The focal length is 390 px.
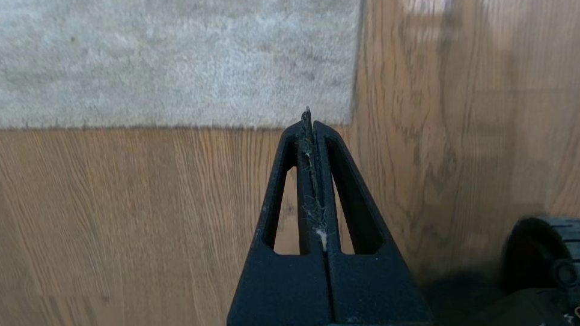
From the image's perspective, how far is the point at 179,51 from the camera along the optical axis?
0.458 m

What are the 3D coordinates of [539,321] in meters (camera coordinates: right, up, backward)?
(0.221, -0.141, -0.352)

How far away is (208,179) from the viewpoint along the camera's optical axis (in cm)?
53.4

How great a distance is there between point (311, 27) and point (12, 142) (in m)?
0.435

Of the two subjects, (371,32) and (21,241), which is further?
(21,241)

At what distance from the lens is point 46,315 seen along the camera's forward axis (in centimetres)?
63.6

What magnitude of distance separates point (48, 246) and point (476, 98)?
25.60 inches

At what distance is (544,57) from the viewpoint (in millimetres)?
472

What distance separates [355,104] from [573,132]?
0.937 ft

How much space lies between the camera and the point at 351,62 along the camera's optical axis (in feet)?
1.527

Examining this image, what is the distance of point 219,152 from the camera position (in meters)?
0.519

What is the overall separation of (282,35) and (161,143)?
0.216 meters

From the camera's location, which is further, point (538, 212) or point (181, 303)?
point (181, 303)

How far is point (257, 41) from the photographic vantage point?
0.450 meters

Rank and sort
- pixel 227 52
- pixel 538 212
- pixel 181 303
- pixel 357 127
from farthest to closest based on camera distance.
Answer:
pixel 181 303 > pixel 538 212 > pixel 357 127 > pixel 227 52

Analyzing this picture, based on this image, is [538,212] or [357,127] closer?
[357,127]

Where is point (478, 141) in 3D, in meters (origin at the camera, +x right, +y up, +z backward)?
(0.246, 0.028, -0.515)

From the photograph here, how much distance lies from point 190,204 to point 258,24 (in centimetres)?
26.6

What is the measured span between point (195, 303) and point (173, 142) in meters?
0.275

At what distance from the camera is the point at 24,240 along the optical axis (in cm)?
58.1

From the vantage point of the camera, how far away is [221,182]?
0.537m

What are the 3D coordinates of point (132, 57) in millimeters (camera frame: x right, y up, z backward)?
(-192, 128, -461)

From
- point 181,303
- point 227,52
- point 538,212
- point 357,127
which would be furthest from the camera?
point 181,303
